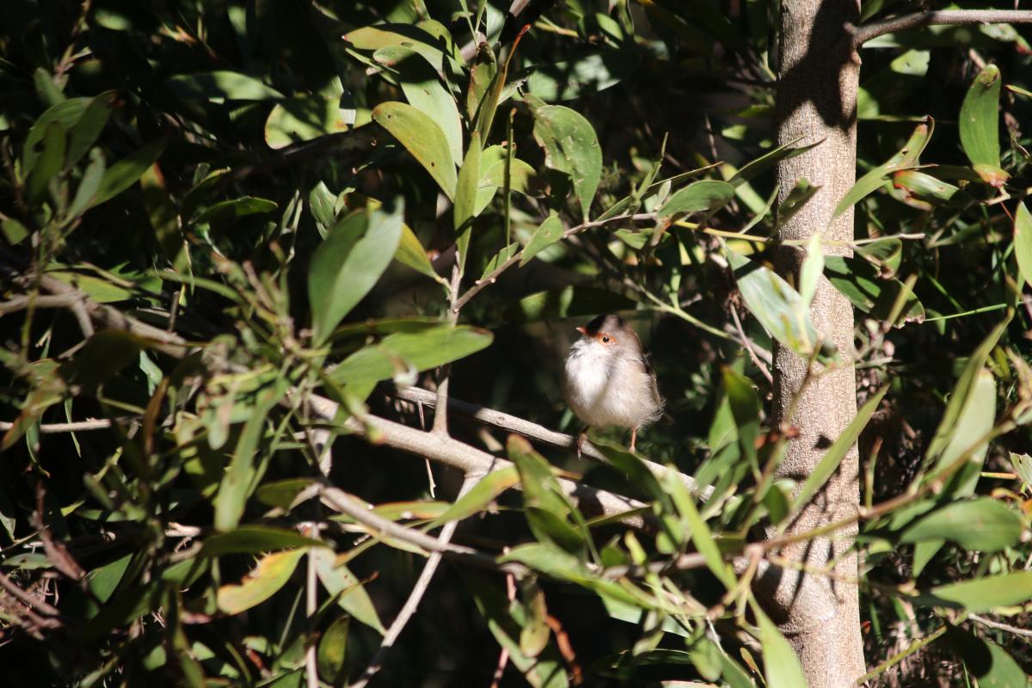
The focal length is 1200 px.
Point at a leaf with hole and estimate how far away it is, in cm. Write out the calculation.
Position in the image: (571, 150)
Opposite edges: (548, 105), (590, 210)
Size in the image = sqrt((590 - 548)^2 + (210 - 105)^2) = 113 px
Actual size: about 5.6 cm
Distance = focal length * actual size / size in the image = 1200 * 5.6 / 113 = 59.5 cm
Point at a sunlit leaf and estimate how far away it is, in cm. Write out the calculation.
Position in the image: (351, 263)
Opposite edges: (313, 336), (396, 199)
Size in the image = sqrt((396 - 313)^2 + (336 - 199)^2) = 160 px
Actual size: about 6.3 cm
Distance = focal length * actual size / size in the image = 1200 * 6.3 / 160 = 47.2 cm
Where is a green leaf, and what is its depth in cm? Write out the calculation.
Position in the image: (411, 353)
Opposite edges: (328, 374), (489, 334)
Size in the image = sqrt((489 - 328)^2 + (374 - 334)^2) = 166 px
Actual size: about 6.8 cm
Distance = focal length * actual size / size in the image = 1200 * 6.8 / 166 = 49.2 cm
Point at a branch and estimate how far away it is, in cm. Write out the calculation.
Position in the image: (536, 433)
Opposite edges: (387, 390), (712, 489)
Size in the image = sqrt((712 - 387)^2 + (489 - 390)^2) = 340 px
Actual size: about 18.2 cm
Distance = focal length * actual size / size in the image = 1200 * 18.2 / 340 = 64.2 cm
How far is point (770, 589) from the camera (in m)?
0.597
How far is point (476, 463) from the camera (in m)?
0.585
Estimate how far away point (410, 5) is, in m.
0.633
